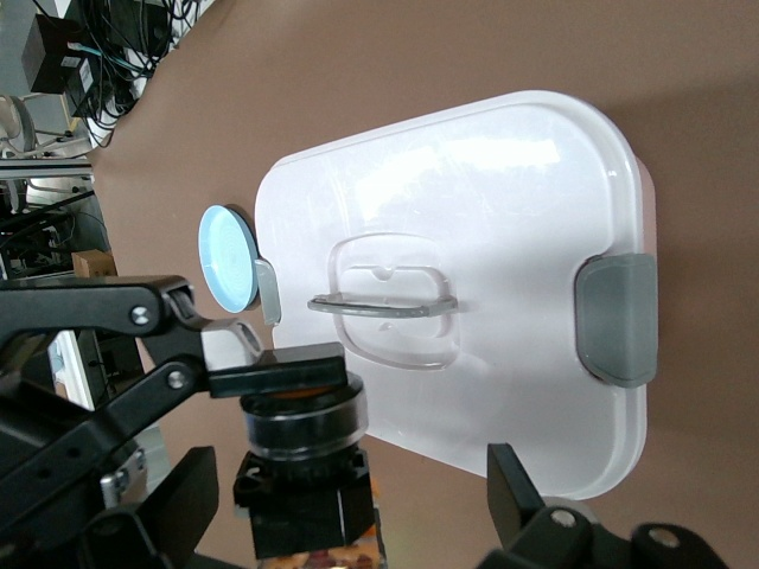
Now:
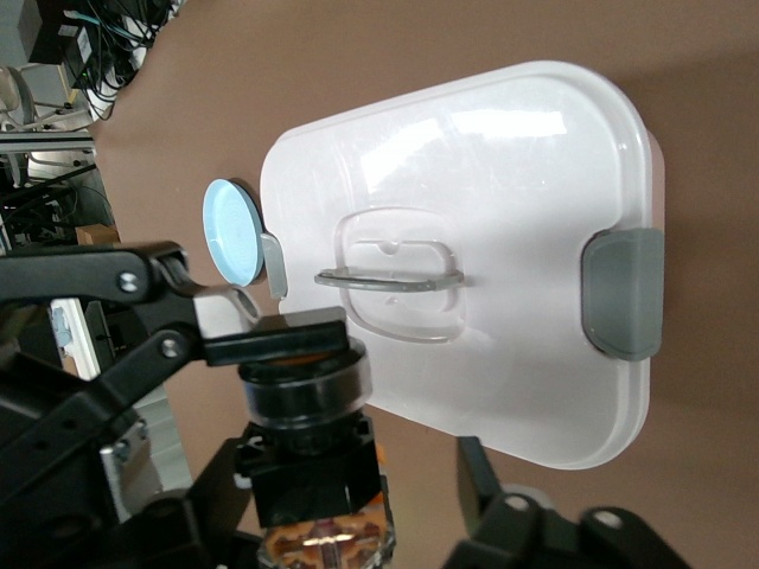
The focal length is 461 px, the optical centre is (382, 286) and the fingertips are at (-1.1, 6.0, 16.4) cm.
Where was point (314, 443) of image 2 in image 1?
[312, 474]
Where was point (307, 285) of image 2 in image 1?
[301, 311]
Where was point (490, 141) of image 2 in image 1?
[482, 168]
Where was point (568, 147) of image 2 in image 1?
[559, 174]
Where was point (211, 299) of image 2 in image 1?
[217, 333]
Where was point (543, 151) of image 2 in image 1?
[534, 177]
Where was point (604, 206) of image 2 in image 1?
[595, 232]
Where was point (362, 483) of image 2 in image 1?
[356, 515]
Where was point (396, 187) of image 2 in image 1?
[390, 213]
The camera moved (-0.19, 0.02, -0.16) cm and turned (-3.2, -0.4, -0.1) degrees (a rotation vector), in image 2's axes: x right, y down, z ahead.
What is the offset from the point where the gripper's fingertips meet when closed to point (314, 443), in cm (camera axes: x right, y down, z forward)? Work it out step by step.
Same point in image 1: (312, 474)
Lens distortion: small
Without the rotation = (312, 474) rotated by (3.2, 0.4, 0.1) degrees = (316, 444)
Disparity in x = 316 - 314 = 2 px, too small to triangulate
Estimated depth ~ 14.7 cm
Right of the camera = (x - centre x) * depth / focal length = (314 - 382) * 14.7 / 461 = -2.2 cm
Down from the camera = (y - centre y) * depth / focal length = (443 - 286) * 14.7 / 461 = 5.0 cm
Offset = (right, down, depth) - fingertips = (-2.2, 5.0, 14.7) - (-1.1, 6.0, 16.4) = (-1.1, -1.0, -1.7) cm
Between the fingers? maybe
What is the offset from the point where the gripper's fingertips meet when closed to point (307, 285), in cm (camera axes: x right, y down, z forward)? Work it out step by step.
Same point in image 1: (301, 311)
Lens distortion: small
Without the rotation = (301, 311) rotated by (3.2, 0.4, 0.1) degrees = (304, 285)
Disparity in x = 304 - 307 = -3 px, too small to triangulate
Estimated depth ~ 40.5 cm
Right of the camera = (x - centre x) * depth / focal length = (307 - 382) * 40.5 / 461 = -6.6 cm
Down from the camera = (y - centre y) * depth / focal length = (285 - 286) * 40.5 / 461 = -0.1 cm
Offset = (right, down, depth) - fingertips = (-6.6, -0.1, 40.5) - (-1.1, 6.0, 16.4) = (-5.5, -6.1, 24.1) cm
Between the fingers? no
